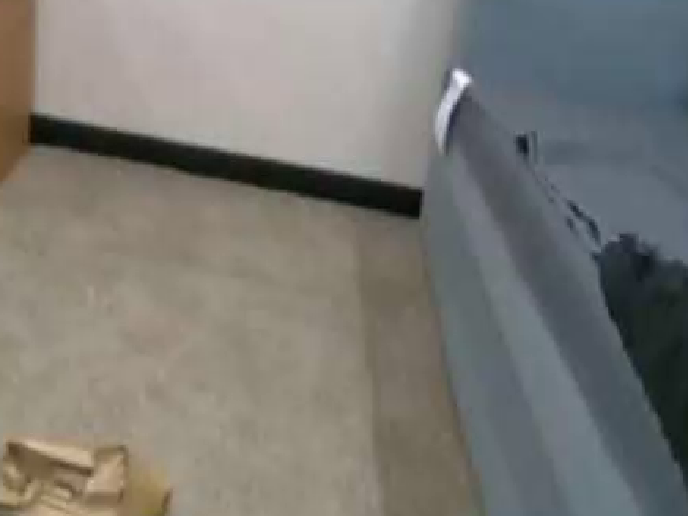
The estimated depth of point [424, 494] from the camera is 3 feet.
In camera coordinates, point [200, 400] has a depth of 3 feet.
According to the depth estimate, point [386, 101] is 5 feet from the camera.
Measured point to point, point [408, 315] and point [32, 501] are 2 feet apart.
